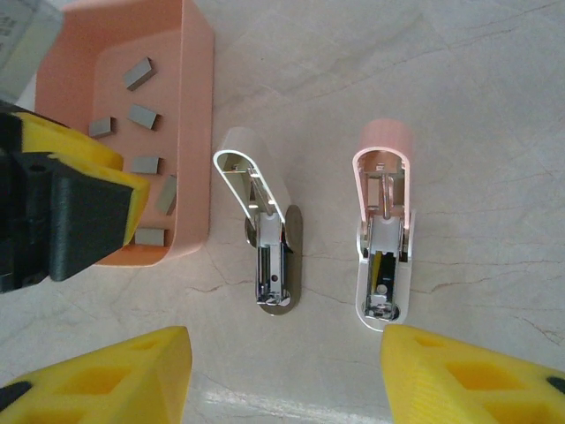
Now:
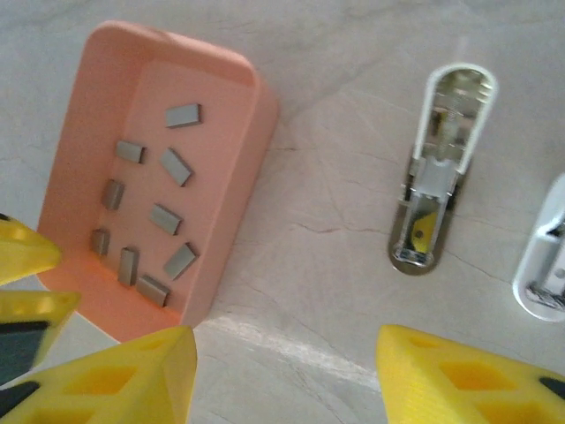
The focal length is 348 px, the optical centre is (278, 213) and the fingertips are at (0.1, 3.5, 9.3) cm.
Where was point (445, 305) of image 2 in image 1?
[314, 335]
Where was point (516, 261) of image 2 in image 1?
[355, 285]
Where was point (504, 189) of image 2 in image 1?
[334, 226]
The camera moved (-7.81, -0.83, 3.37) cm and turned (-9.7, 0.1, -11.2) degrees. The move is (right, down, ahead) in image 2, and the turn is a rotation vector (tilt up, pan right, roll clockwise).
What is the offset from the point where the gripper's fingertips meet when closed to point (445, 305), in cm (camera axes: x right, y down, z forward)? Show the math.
Same point in image 1: (314, 335)
Lens distortion: small
With the camera's turn undone = (314, 335) rotated by (9.7, -0.1, 11.2) degrees = (294, 277)
Shift in x = 294 - 445 = -151 px
Pixels from centre = 294 - 278 = 16 px
Depth = (focal length * move right - pixels from centre * move ahead) / shift = (348 * (-7.81) - 16 * 3.37) / (-151) = (-2717.88 - 53.92) / (-151) = -2771.8 / (-151) = 18.4 cm
Right of the camera = (x - centre x) * depth / focal length = (445 - 278) * 18.4 / 348 = 8.8 cm
Down from the camera = (y - centre y) * depth / focal length = (305 - 213) * 18.4 / 348 = 4.9 cm
From the fingertips = (right, down, depth) - fingertips = (8.8, 4.9, 18.4) - (0.1, 3.5, 9.3) = (8.7, 1.4, 9.1) cm
Between the fingers? no
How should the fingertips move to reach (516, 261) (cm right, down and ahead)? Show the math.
Same point in image 1: (355, 285)
Lens distortion: small
With the camera's turn undone = (355, 285) rotated by (9.7, -0.1, 11.2) degrees = (343, 239)
Shift in x = 343 - 516 = -173 px
Pixels from centre = 343 - 278 = 65 px
Depth = (focal length * move right - pixels from centre * move ahead) / shift = (348 * (-7.81) - 65 * 3.37) / (-173) = (-2717.88 - 219.05) / (-173) = -2936.93 / (-173) = 17.0 cm
Right of the camera: about 11.8 cm
Down from the camera: about 2.4 cm
From the fingertips = (right, down, depth) - fingertips = (11.8, 2.4, 17.0) - (0.1, 3.5, 9.3) = (11.7, -1.1, 7.7) cm
Between the fingers? no
